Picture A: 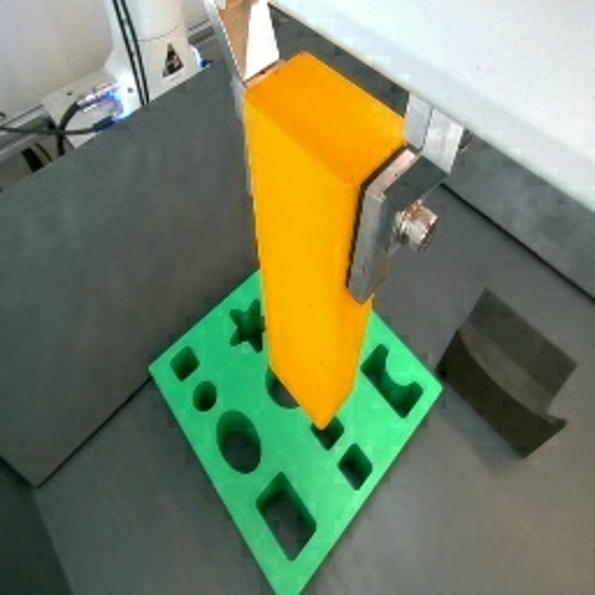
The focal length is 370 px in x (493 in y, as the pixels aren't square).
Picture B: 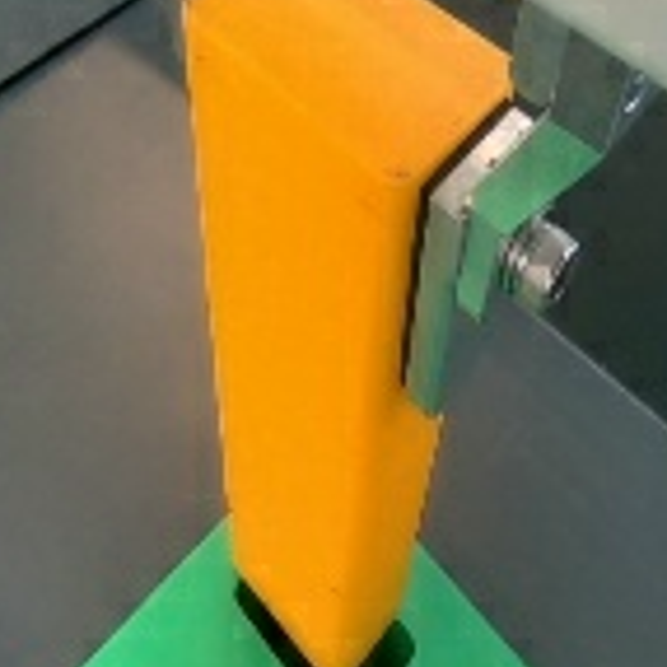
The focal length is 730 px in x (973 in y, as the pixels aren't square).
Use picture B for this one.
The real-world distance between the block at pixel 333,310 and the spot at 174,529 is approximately 0.193 m.
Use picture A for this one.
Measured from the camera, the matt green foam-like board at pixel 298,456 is 0.360 m away.
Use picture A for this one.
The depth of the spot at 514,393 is 0.386 m.
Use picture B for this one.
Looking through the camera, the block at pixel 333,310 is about 0.127 m away.
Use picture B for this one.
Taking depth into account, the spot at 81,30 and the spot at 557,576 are 0.365 m apart.
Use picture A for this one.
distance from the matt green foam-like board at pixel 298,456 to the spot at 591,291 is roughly 0.461 m
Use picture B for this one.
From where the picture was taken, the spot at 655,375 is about 0.334 m away.
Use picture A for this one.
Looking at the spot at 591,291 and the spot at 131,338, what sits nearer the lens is the spot at 131,338.
